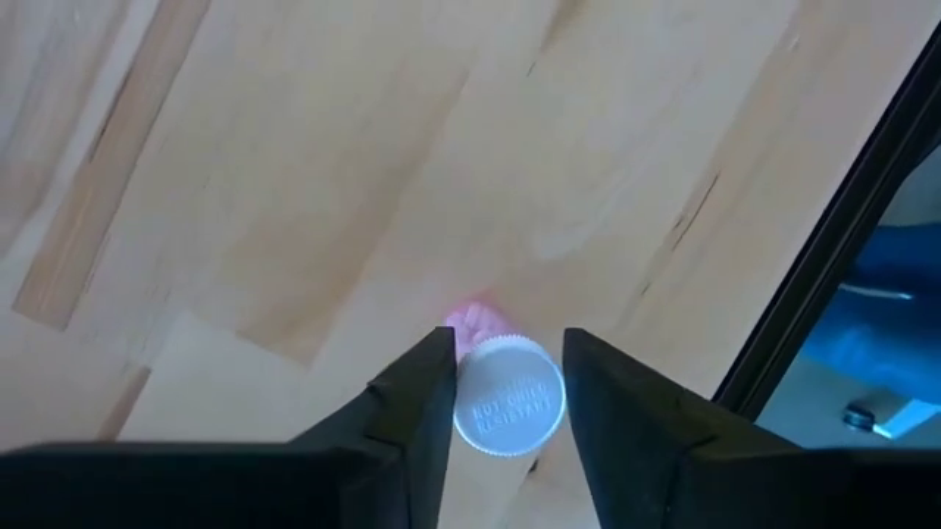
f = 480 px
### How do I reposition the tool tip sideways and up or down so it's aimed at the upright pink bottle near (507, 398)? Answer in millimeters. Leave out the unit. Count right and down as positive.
[-2, 8]

